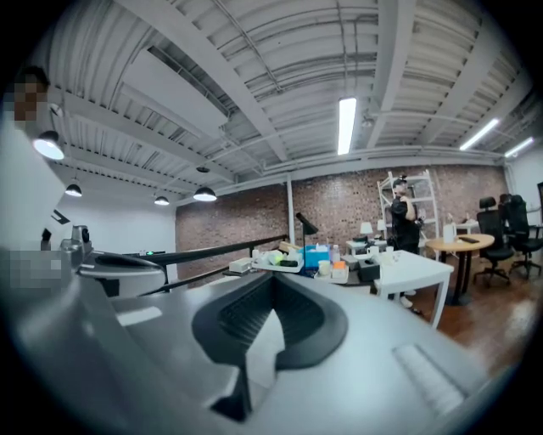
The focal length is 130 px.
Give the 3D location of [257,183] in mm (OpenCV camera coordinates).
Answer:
(-461, -854, 3674)

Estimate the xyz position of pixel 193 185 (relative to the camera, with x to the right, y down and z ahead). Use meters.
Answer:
(-3.123, -1.045, 4.508)

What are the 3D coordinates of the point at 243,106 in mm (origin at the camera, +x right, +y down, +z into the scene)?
(-390, -1404, 1394)

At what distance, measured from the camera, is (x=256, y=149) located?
109.19 inches

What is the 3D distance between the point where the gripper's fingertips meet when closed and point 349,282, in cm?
85.4

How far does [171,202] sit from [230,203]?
135.51 inches

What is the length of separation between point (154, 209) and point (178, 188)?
74.62 inches

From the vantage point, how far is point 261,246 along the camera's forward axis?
3373 mm

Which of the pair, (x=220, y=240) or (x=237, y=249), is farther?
(x=220, y=240)

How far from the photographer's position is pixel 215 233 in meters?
4.103

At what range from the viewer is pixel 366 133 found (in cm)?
194.8

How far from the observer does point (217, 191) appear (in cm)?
411.8

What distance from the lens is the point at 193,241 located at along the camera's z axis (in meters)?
4.535

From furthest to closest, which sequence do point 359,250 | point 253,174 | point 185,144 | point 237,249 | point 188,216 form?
point 188,216
point 253,174
point 185,144
point 359,250
point 237,249

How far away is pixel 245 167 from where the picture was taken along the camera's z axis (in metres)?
3.626

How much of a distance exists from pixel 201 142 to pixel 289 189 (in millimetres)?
2298

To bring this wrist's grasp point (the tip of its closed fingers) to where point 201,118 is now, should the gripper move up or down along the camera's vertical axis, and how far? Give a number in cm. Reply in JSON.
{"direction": "up", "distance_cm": 138.4}

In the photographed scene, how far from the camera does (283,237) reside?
2927mm

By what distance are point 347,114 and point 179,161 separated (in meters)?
3.853

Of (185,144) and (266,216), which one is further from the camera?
(266,216)

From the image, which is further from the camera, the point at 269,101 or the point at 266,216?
the point at 266,216

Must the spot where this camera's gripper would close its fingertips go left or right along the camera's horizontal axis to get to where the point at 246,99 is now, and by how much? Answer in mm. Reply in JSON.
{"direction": "left", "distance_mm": 354}

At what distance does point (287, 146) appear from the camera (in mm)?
2756

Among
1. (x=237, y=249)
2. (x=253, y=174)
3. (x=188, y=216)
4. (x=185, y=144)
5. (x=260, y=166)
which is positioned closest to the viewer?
(x=237, y=249)

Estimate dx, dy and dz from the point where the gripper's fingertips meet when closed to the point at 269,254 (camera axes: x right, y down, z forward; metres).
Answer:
(-0.024, 0.286, 0.888)

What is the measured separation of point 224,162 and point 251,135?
4.319 ft

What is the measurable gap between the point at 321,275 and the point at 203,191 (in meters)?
2.672
